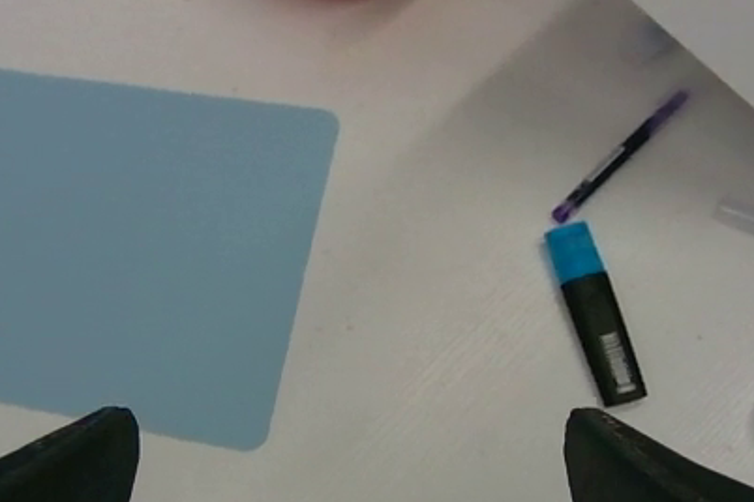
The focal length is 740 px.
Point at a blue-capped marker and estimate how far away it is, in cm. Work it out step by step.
Location: (589, 298)
Edges: (564, 227), (627, 402)
Span in the image = √((627 − 564)² + (402 − 227)²) = 186 px
True span ≈ 10.3 cm
Depth = focal length × true span ÷ span in the image = 740 × 10.3 ÷ 186 = 41.0 cm
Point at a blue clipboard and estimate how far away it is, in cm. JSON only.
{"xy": [90, 244], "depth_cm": 44.9}
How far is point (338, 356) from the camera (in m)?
0.419
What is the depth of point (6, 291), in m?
0.446
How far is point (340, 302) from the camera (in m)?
0.427
